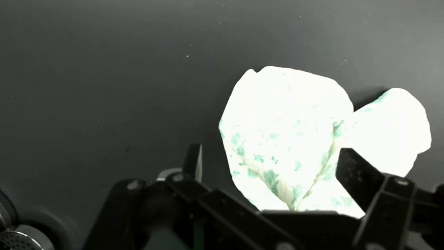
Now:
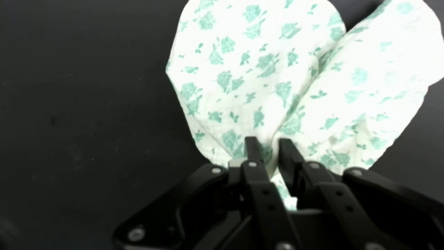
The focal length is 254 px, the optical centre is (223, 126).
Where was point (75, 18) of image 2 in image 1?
[158, 82]
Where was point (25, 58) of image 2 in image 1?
[117, 105]
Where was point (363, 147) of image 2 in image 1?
hidden
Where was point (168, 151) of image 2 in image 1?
[209, 181]
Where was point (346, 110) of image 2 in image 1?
hidden
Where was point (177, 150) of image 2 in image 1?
[216, 181]
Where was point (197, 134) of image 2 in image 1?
[234, 172]
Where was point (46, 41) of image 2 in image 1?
[135, 95]
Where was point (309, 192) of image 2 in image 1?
on the gripper
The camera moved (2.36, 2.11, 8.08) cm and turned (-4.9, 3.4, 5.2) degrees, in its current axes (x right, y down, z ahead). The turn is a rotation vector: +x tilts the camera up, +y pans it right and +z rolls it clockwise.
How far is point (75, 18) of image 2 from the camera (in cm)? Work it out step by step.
Match in image 1: (158, 82)
Lens distortion: small
Corrected for the turn = (158, 82) rotated by (4.9, -3.4, -5.2) degrees = (135, 65)
Disparity in x = 135 - 75 = 60 px
Pixels from centre = 135 - 223 = -88 px
Depth = (focal length * move right - pixels from centre * move ahead) / disparity = (254 * 2.36 - (-88) * 8.08) / 60 = (599.44 - (-711.04)) / 60 = 1310.48 / 60 = 21.8 cm
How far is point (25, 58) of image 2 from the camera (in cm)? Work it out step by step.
Match in image 1: (117, 105)
Lens distortion: small
Corrected for the turn = (117, 105) rotated by (4.9, -3.4, -5.2) degrees = (95, 93)
Disparity in x = 95 - 25 = 70 px
Pixels from centre = 95 - 223 = -128 px
Depth = (focal length * move right - pixels from centre * move ahead) / disparity = (254 * 2.36 - (-128) * 8.08) / 70 = (599.44 - (-1034.24)) / 70 = 1633.68 / 70 = 23.3 cm
